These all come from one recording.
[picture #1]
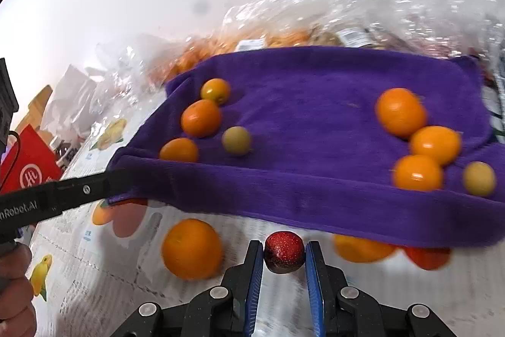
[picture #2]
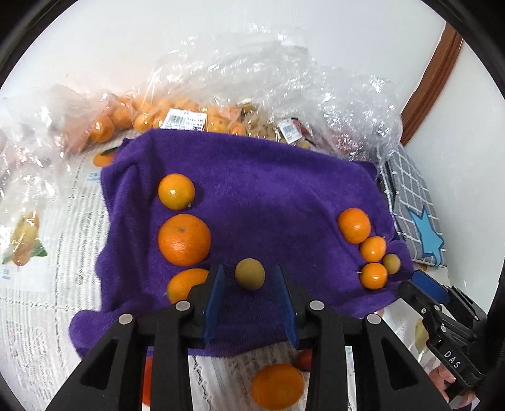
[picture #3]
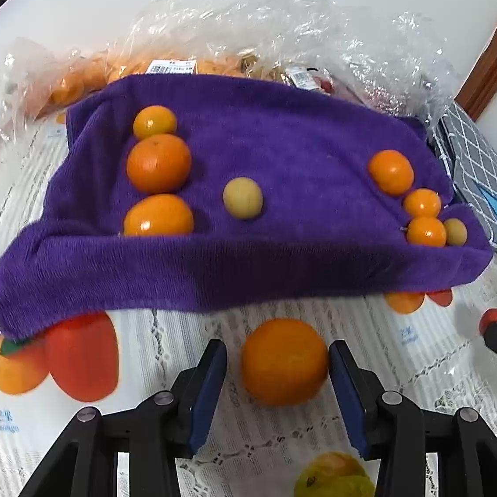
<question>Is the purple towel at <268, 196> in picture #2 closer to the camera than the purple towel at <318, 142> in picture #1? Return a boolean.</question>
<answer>False</answer>
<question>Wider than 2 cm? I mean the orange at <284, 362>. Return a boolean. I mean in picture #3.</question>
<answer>True</answer>
